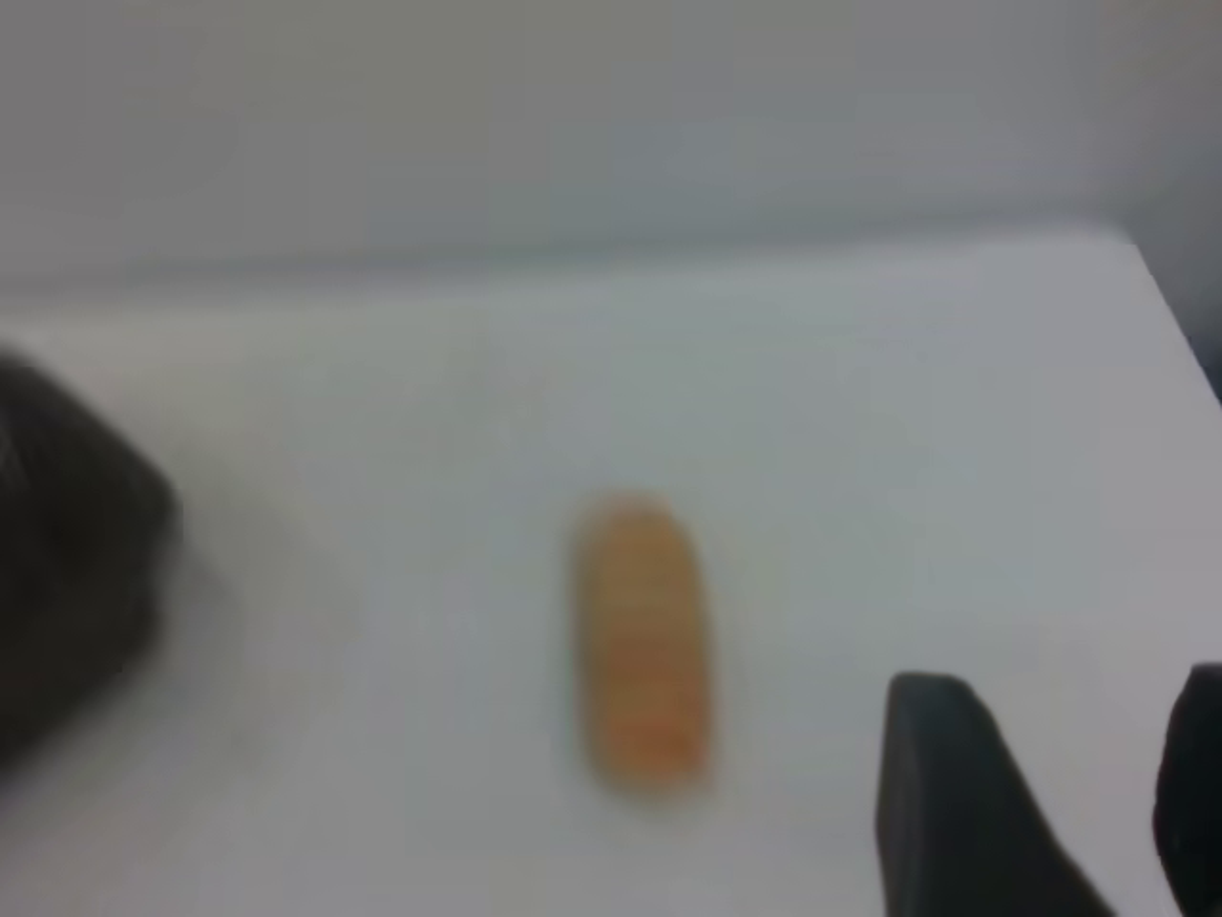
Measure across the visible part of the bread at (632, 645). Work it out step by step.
Actual span: about 6.0 cm
Opposite edges: (579, 648), (709, 641)
Apparent span = sqrt((709 - 579)^2 + (648 - 641)^2) = 130 px
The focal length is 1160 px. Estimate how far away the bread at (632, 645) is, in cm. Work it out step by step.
Depth = focal length * actual span / apparent span = 1160 * 6.0 / 130 = 53.5 cm
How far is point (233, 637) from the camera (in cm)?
58.1
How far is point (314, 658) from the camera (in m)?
0.57
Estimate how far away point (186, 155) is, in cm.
67.3
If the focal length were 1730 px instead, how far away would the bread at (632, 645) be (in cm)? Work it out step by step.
Depth = focal length * actual span / apparent span = 1730 * 6.0 / 130 = 79.8 cm
